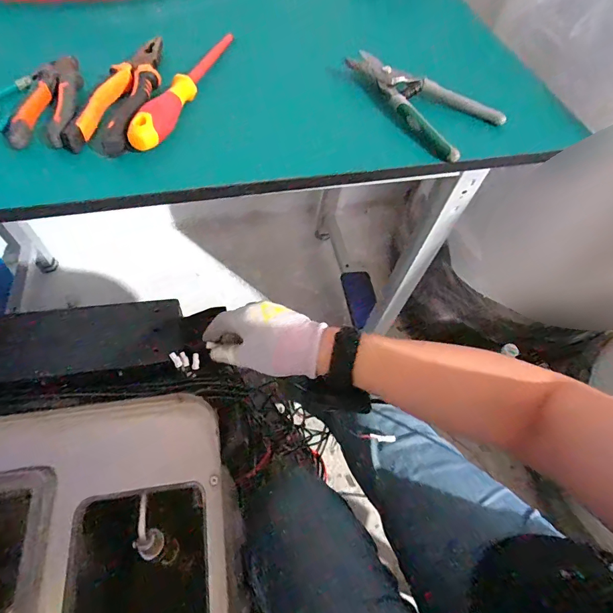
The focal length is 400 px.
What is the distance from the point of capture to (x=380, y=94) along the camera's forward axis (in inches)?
17.51

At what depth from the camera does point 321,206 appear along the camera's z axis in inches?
48.21

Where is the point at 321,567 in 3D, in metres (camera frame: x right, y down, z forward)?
(0.017, 0.322, 0.519)

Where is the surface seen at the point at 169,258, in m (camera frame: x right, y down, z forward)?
(-0.437, -0.156, 1.229)

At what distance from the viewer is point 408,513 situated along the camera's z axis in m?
0.546

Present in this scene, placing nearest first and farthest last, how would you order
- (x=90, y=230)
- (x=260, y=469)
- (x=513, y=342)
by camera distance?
(x=260, y=469) < (x=513, y=342) < (x=90, y=230)

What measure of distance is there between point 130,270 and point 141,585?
3.189 ft

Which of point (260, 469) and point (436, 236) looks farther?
point (436, 236)

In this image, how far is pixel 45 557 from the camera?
0.334 m

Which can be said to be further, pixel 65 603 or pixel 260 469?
pixel 260 469

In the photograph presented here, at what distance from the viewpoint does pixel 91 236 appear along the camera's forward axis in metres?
1.179

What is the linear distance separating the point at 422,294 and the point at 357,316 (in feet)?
0.592

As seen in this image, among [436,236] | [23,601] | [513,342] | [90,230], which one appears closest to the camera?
[23,601]

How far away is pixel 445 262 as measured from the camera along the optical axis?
0.985m

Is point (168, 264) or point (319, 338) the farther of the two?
point (168, 264)

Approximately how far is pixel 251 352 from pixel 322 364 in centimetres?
7.7

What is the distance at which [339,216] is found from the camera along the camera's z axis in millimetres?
1178

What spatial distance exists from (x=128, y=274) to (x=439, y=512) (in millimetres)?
1023

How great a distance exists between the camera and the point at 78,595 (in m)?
0.334

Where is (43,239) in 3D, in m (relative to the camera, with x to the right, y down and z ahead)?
(-0.766, -0.199, 1.105)

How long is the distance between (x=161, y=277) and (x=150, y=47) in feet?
2.664

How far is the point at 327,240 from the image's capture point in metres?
1.258

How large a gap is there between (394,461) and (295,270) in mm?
748
